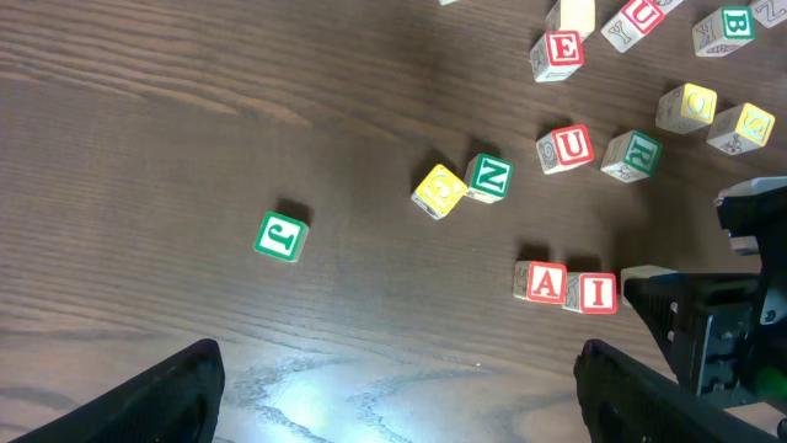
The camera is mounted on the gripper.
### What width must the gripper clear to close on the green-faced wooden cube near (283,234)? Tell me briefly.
1.3 inches

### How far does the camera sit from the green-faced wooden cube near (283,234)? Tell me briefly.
It's about 11.4 inches away.

